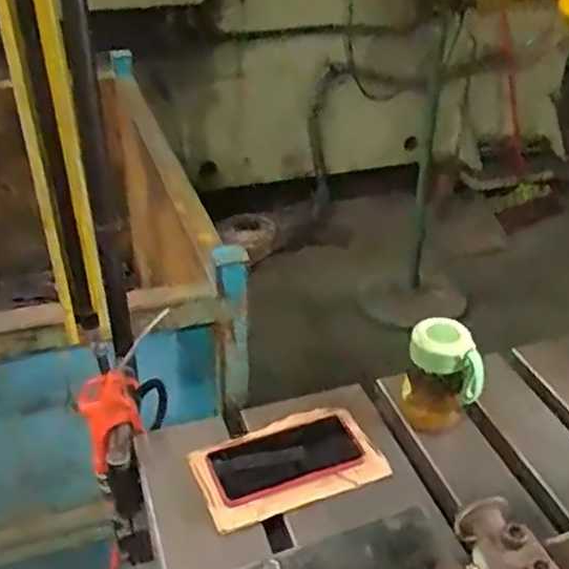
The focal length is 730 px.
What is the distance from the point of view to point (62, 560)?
1.38 meters

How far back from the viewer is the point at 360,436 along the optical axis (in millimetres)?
865

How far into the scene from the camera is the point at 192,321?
3.696ft

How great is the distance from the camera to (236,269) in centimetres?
108.2

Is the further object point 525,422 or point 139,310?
point 139,310

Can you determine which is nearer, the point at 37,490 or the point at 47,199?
the point at 47,199

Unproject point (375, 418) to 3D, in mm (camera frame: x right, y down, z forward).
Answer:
(111, 164, 898)

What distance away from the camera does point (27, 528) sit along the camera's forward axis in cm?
129.3

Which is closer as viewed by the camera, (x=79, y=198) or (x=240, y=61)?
(x=79, y=198)

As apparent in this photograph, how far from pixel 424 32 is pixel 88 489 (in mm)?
1987

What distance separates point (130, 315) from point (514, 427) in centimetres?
55.7

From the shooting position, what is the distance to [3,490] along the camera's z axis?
125.8 centimetres

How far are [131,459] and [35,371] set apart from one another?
39.7 cm

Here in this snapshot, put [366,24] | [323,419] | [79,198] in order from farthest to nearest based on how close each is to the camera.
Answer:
[366,24], [323,419], [79,198]

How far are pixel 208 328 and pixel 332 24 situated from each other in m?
1.77

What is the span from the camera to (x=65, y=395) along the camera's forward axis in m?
1.21

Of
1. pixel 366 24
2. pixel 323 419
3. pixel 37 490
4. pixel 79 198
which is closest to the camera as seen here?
pixel 79 198

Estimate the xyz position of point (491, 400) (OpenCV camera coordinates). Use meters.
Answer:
(0.272, 0.152, 0.959)

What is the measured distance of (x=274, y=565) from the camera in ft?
1.83

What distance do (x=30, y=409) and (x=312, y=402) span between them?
54.3cm

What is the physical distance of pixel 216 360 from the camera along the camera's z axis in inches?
47.55

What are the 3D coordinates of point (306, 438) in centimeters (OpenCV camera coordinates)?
(2.5, 17.8, 84.9)

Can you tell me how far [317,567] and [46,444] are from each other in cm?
81.3
